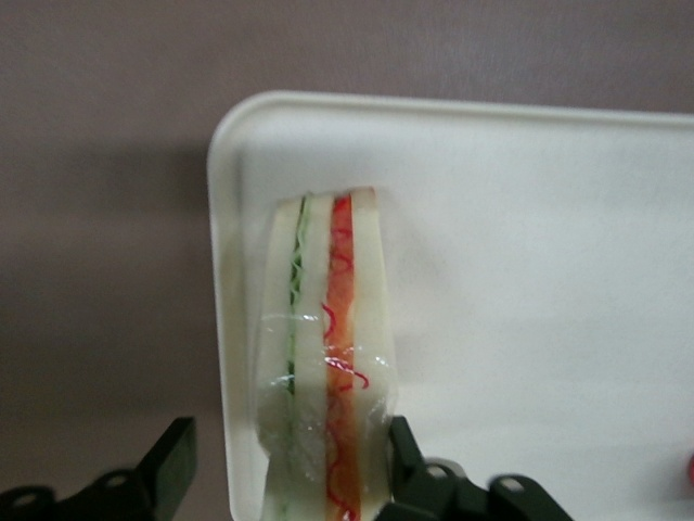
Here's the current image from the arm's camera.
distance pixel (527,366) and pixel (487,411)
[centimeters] 4 centimetres
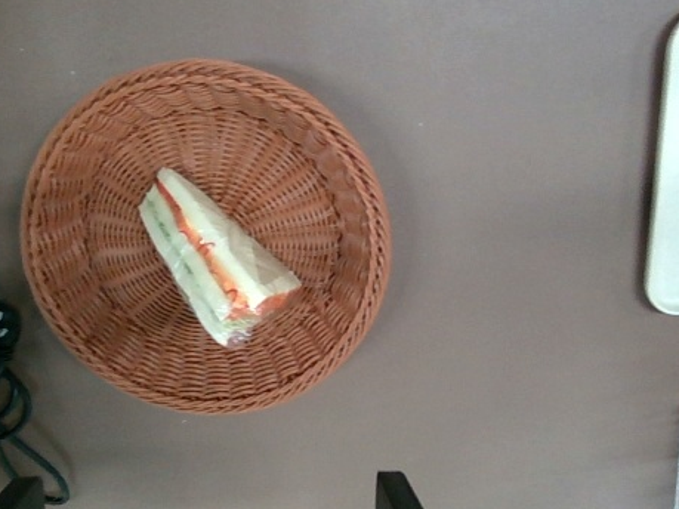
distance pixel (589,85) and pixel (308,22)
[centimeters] 23 centimetres
